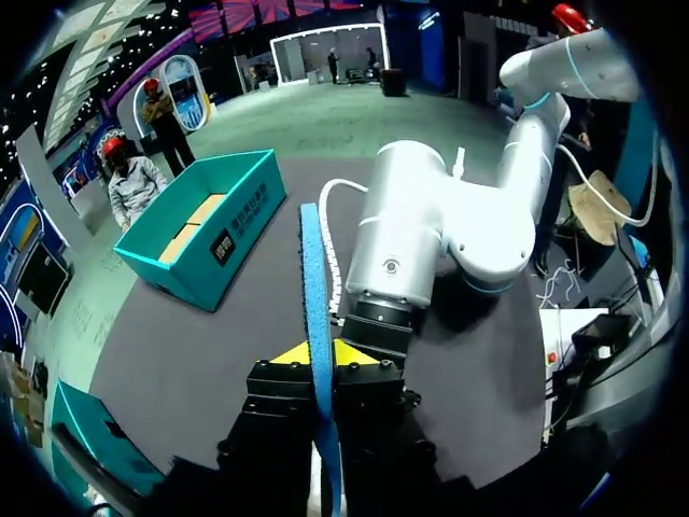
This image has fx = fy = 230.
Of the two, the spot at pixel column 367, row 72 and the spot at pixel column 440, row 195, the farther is the spot at pixel column 367, row 72.
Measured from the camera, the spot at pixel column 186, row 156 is 2.4 m away.
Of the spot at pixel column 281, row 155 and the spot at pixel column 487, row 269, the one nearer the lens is the spot at pixel column 487, row 269.
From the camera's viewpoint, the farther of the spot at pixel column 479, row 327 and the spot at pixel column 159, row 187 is the spot at pixel column 159, row 187.
